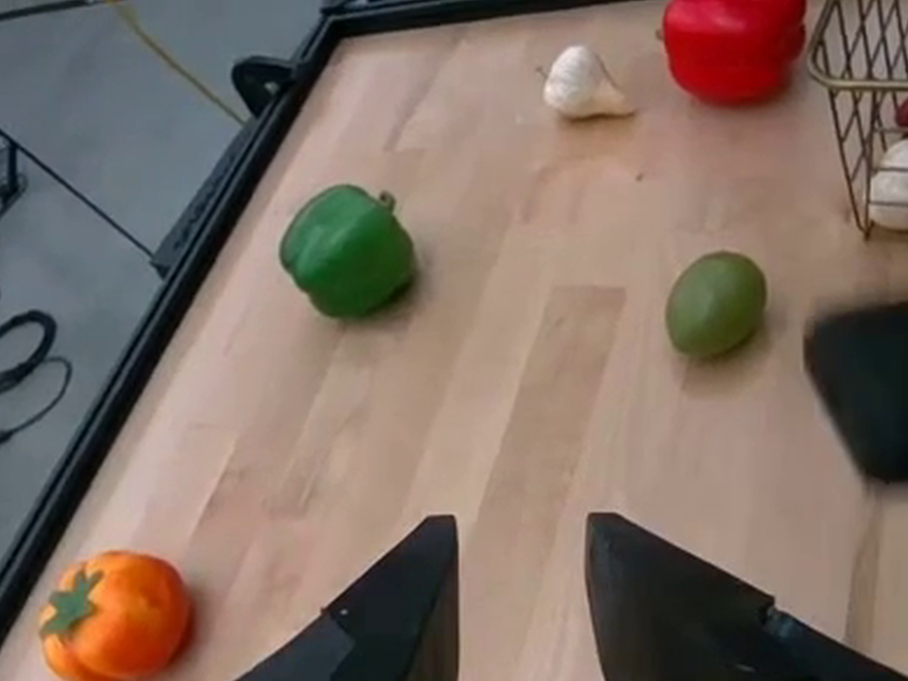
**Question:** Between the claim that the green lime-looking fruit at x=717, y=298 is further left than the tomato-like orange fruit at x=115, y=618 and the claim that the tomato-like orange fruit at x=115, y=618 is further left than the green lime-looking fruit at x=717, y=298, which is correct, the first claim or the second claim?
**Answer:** the second claim

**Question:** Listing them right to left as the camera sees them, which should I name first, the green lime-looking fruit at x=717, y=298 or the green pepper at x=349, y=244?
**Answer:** the green lime-looking fruit

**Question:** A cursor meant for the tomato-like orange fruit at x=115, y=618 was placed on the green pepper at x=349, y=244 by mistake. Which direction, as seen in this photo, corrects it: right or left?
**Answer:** left

